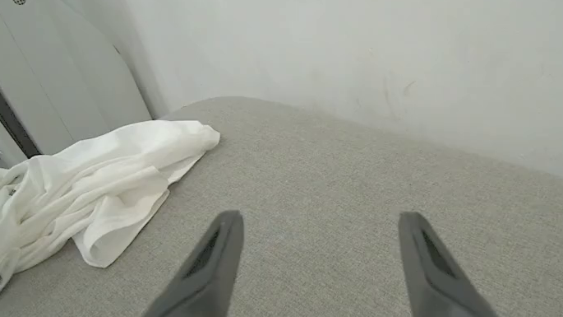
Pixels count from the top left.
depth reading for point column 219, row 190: 40.0 centimeters
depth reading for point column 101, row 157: 44.1 centimeters
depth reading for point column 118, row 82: 109.1 centimeters
